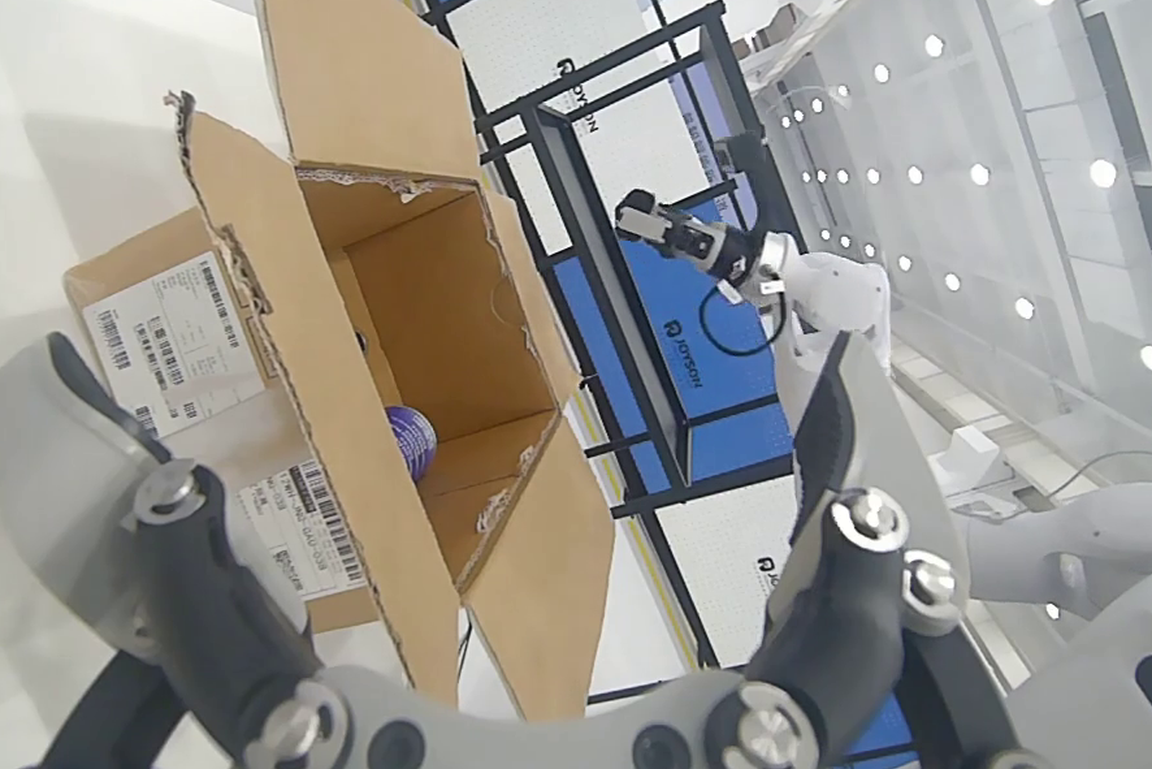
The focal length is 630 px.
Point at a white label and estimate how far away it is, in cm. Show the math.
Pixel: (172, 348)
Opposite edges: (144, 281), (205, 416)
Size in the image = √((205 - 144)² + (416 - 281)²) = 148 px
Physical size ≈ 7.6 cm
Depth = focal length × physical size / size in the image = 630 × 7.6 / 148 = 32.4 cm
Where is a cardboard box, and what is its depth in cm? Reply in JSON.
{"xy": [380, 276], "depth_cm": 61.9}
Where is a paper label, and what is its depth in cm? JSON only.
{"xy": [288, 510], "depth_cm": 31.5}
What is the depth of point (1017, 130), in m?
4.489
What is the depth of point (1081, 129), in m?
4.167
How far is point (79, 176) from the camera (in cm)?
36.8
